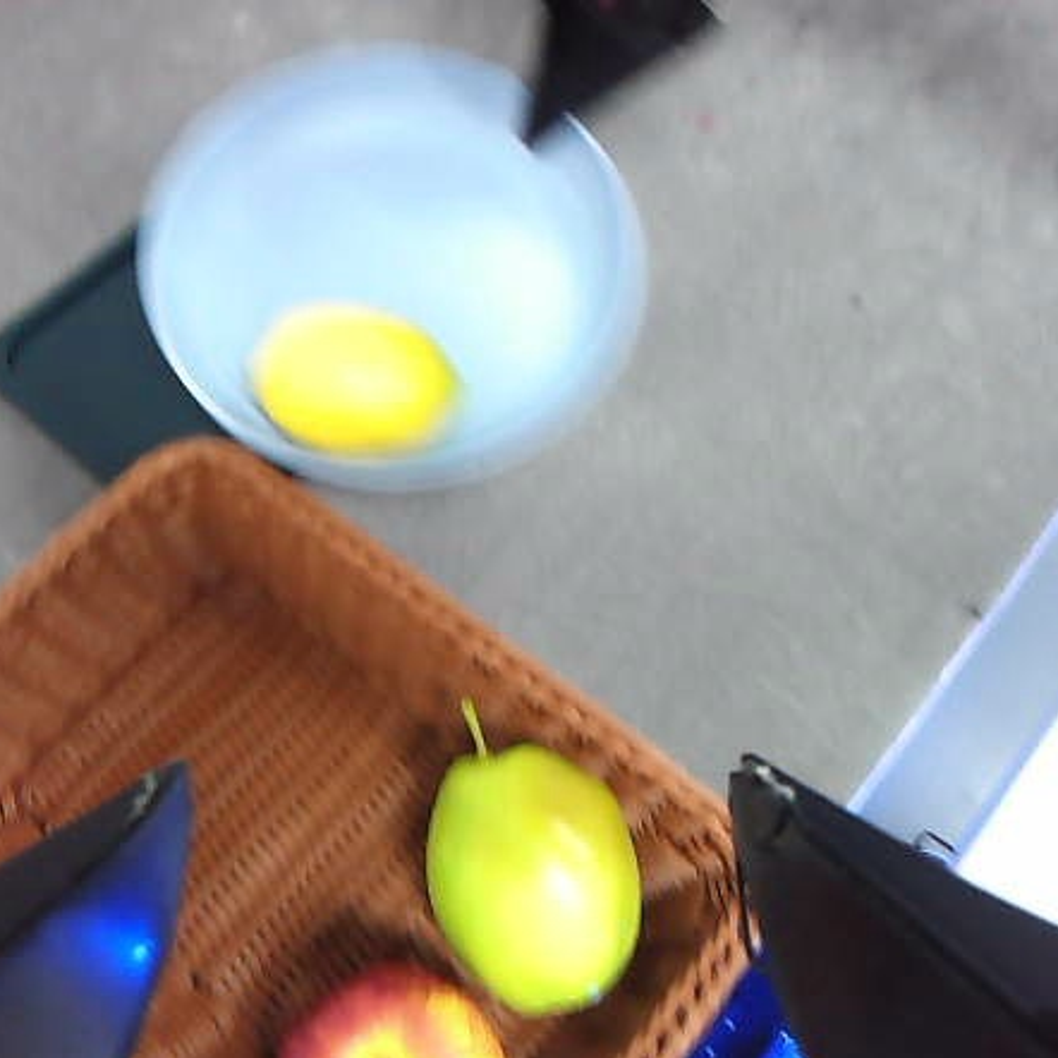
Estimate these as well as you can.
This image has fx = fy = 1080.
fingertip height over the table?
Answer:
309 mm
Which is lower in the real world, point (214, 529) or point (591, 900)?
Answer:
Point (214, 529)
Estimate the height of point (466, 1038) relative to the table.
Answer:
59 mm
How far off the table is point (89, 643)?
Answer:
29 mm
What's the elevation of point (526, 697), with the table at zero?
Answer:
60 mm
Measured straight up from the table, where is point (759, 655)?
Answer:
0 mm
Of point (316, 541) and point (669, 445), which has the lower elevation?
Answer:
Point (669, 445)
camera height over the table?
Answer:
441 mm
